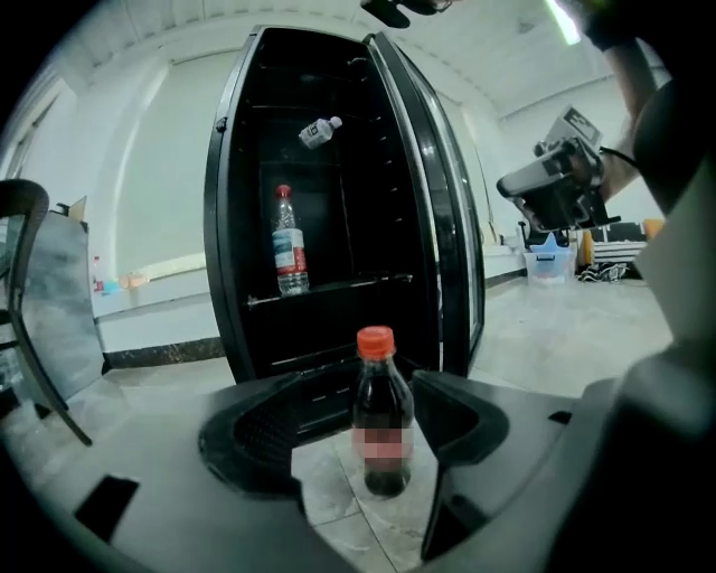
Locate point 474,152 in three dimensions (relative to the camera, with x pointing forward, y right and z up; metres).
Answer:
(1.673, 1.640, 1.851)

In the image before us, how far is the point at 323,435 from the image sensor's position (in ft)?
0.763

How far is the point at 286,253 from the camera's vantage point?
308mm

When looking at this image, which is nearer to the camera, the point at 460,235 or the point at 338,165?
the point at 460,235

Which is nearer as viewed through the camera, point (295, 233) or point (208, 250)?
point (208, 250)

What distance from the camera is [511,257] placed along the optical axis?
4.928 ft

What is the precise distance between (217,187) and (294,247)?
0.172m

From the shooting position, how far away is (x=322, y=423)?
0.764ft

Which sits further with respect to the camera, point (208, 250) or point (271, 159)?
point (271, 159)

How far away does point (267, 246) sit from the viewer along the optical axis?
458mm

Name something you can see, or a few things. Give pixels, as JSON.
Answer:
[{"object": "soda bottle", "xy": [378, 414]}]

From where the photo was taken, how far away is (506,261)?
4.765 ft

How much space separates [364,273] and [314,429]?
403 millimetres

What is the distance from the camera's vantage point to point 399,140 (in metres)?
0.287

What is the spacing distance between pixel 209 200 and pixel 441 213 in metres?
0.354

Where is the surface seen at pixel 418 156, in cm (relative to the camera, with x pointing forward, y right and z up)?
(28.5, 12.9, 27.0)

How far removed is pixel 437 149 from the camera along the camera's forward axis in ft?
0.791

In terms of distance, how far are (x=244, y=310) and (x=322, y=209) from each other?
1.405 feet
